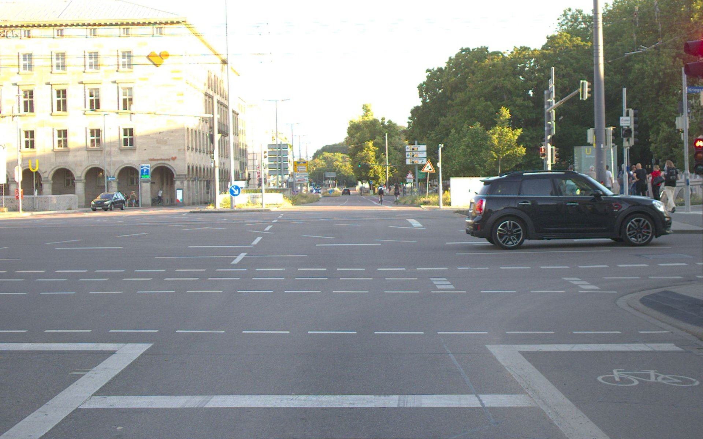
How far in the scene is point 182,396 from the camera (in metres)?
9.35

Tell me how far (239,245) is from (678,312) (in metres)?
15.1

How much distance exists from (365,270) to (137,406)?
12754 millimetres

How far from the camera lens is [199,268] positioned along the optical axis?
2241 centimetres

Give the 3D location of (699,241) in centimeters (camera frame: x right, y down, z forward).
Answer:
(755, 57, 2700)

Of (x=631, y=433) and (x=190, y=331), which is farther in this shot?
(x=190, y=331)

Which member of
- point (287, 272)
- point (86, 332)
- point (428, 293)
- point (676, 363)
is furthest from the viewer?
point (287, 272)

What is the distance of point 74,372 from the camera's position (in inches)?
416

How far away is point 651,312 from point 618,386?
225 inches

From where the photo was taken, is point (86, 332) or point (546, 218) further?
point (546, 218)

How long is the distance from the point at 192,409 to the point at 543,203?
58.7ft

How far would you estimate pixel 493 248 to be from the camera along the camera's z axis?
2662cm

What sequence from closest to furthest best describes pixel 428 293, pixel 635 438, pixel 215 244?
pixel 635 438 < pixel 428 293 < pixel 215 244

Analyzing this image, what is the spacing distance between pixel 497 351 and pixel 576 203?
14.2 meters

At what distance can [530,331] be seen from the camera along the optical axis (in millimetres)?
13559

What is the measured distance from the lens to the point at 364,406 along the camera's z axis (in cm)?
905

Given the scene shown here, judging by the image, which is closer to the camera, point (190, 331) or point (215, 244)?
point (190, 331)

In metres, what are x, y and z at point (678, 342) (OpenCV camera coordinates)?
(3.30, 1.27, 12.59)

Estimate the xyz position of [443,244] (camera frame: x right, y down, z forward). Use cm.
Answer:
(212, 65, 2811)

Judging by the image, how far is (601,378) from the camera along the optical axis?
1022cm

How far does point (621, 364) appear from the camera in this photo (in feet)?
36.7

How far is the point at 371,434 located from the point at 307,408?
104cm

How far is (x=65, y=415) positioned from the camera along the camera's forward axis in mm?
8601
